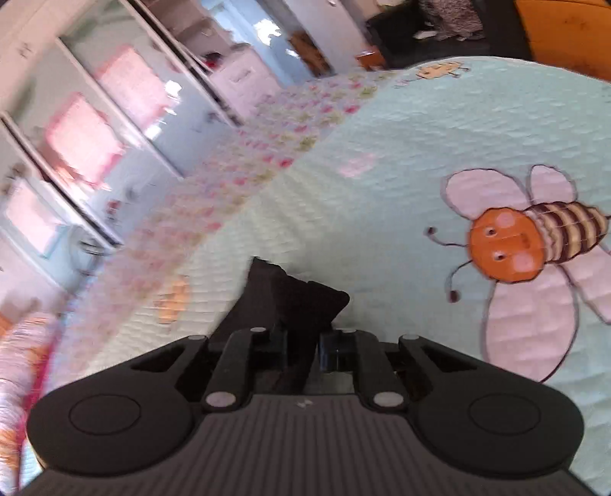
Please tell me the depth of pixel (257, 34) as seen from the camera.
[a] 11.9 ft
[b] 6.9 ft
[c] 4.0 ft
b
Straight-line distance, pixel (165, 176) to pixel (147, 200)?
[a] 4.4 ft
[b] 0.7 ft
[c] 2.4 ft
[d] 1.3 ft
b
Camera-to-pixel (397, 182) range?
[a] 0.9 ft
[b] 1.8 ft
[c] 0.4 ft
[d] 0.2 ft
a
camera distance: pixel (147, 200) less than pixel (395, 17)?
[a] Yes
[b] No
b
